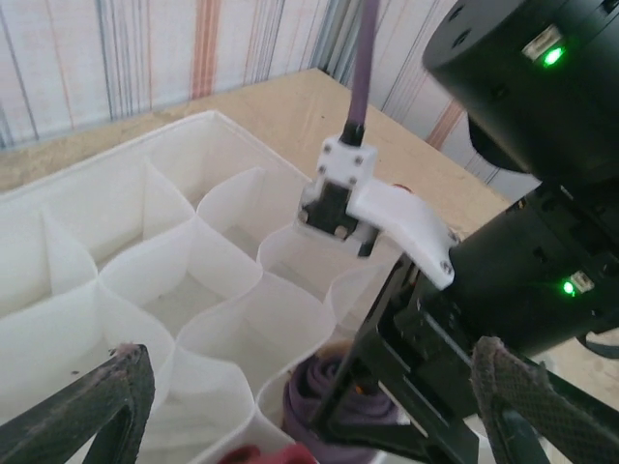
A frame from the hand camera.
the spot at x=271, y=314 distance to camera: 282 mm
the spot at x=197, y=129 depth: 326 mm
the spot at x=198, y=445 vs the spot at x=507, y=337 depth delta: 103 mm
depth of the spot at x=258, y=126: 521 mm
distance from camera to the spot at x=306, y=151: 515 mm
distance camera to the spot at x=262, y=100: 568 mm
the spot at x=262, y=100–the spot at x=197, y=129 distance: 267 mm
